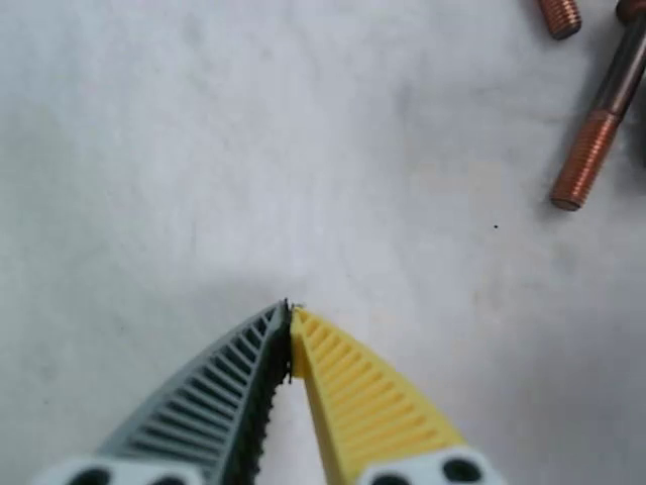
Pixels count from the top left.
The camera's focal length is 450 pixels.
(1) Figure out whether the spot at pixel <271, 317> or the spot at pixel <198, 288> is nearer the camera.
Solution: the spot at pixel <271, 317>
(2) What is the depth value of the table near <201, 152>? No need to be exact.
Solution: 0.15 m
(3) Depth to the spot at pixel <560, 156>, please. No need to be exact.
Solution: 0.14 m
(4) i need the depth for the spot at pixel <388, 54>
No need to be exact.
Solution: 0.15 m
